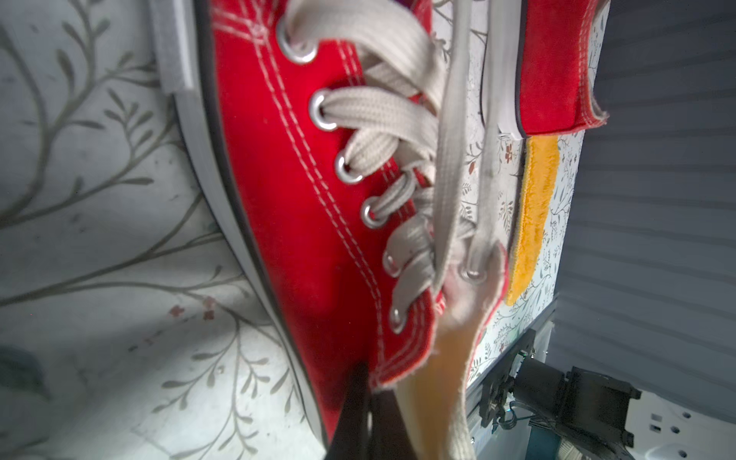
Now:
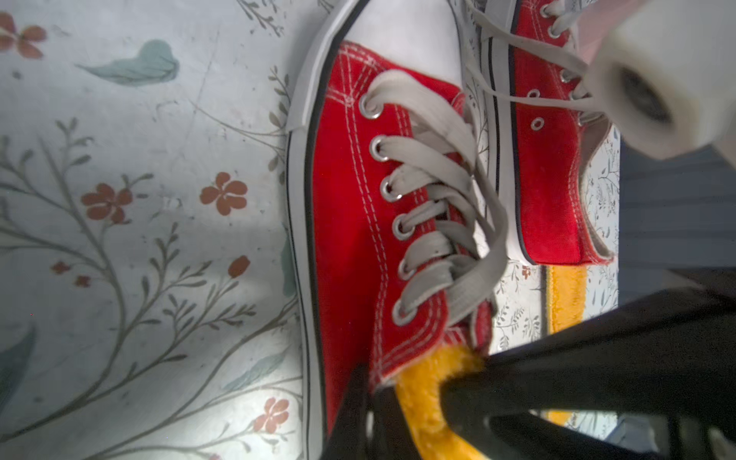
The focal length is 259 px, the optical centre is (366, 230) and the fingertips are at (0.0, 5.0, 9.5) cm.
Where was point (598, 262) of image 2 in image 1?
[592, 123]
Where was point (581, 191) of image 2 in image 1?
[591, 39]
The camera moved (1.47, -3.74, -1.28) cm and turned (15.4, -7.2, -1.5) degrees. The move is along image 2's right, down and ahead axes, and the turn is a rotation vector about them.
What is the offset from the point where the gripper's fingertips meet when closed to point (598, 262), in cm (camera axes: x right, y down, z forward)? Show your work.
Match in image 1: (592, 123)
Lens distortion: small, but non-square pixels can throw off triangulation
Depth by eye ≈ 17.6 cm
Right of the camera ≈ 15.9 cm
Down from the camera ≈ 2.1 cm
Offset = (right, down, depth) − fingertips = (15.9, 2.1, 17.6) − (0.0, 5.0, 9.5) = (15.9, -2.9, 8.1) cm
Would closing now pinch that exact spot? no
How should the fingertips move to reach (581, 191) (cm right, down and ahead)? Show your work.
Match in image 1: (591, 39)
Lens distortion: small, but non-square pixels can throw off triangulation
Depth by eye ≈ 17.8 cm
Right of the camera ≈ 14.8 cm
Down from the camera ≈ -2.5 cm
Offset = (right, down, depth) − fingertips = (14.8, -2.5, 17.8) − (0.0, 5.0, 9.5) = (14.8, -7.5, 8.3) cm
Would closing now pinch that exact spot? no
